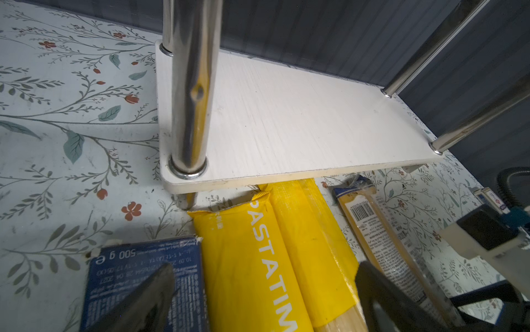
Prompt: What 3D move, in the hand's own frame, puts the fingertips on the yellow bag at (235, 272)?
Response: left by 2.5 cm, down by 5.9 cm, forward by 4.0 cm

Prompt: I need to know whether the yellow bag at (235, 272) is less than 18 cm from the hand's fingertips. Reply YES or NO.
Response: YES

